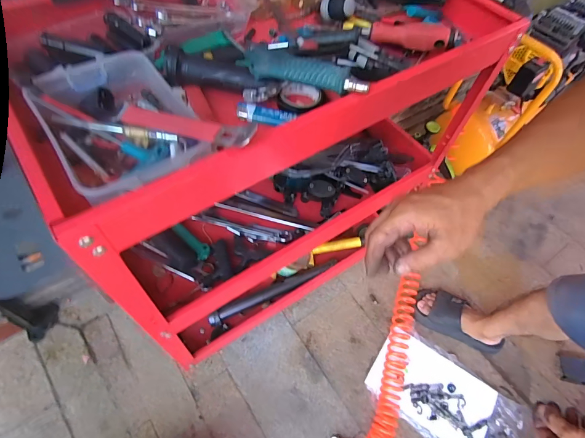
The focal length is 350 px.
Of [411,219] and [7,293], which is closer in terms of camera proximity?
[411,219]

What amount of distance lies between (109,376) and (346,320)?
615 millimetres

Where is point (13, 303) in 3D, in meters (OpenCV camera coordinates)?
(-0.679, 0.206, 0.849)

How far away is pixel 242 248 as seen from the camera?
64.2 cm

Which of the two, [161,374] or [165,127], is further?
[161,374]

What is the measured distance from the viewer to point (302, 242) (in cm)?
63.6

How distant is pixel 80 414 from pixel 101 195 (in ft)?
2.51

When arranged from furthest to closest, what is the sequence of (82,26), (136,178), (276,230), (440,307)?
1. (440,307)
2. (276,230)
3. (82,26)
4. (136,178)

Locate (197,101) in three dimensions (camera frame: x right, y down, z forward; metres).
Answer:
(-0.115, -0.141, 0.419)

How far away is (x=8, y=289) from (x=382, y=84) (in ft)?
3.18

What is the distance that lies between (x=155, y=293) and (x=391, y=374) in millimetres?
611

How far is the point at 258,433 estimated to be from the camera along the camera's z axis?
2.648 feet

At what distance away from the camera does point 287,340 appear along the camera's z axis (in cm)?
92.8

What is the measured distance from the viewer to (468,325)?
0.90 meters

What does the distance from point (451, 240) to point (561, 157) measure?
0.13m

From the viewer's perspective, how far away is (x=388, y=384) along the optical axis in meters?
0.85

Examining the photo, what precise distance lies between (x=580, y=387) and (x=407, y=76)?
98.1cm

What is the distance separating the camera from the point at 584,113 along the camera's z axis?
1.020 ft

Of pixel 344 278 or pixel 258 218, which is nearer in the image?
pixel 258 218

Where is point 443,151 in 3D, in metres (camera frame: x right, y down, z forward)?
(0.317, -0.142, 0.729)

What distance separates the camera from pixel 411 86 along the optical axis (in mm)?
425

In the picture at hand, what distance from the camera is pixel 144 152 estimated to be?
0.34 metres

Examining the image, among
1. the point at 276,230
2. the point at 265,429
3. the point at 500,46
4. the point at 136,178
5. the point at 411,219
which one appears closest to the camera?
the point at 136,178
